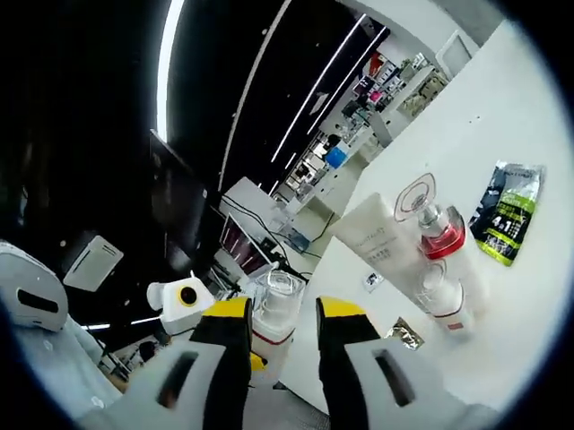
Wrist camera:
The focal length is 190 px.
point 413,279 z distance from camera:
129 mm.
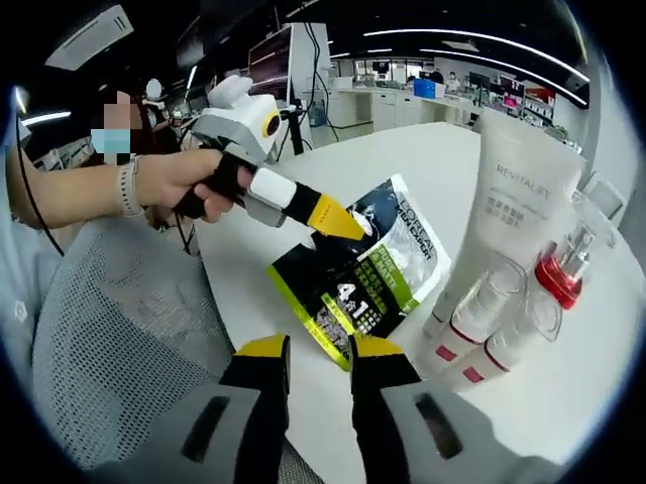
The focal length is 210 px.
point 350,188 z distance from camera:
378 mm.
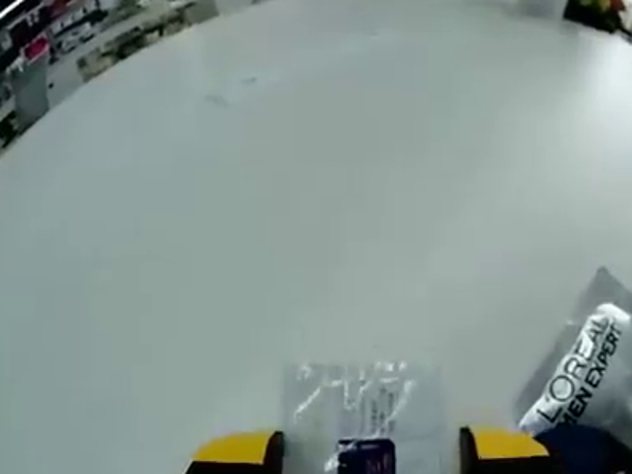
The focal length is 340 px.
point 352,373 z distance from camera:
129 mm.
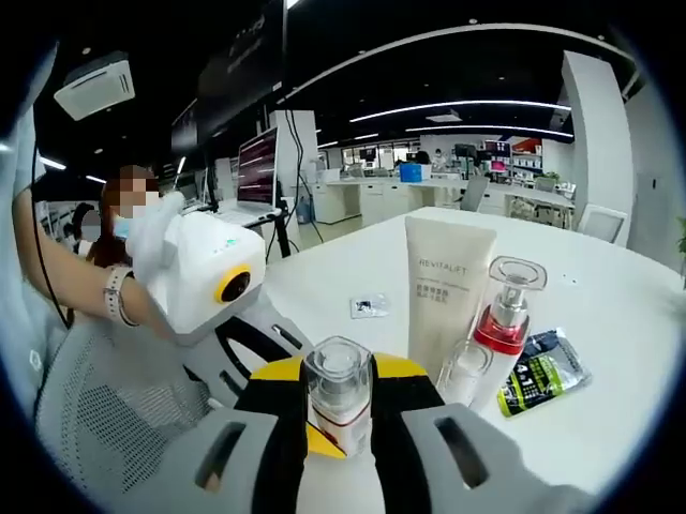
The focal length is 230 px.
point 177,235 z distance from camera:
93 mm.
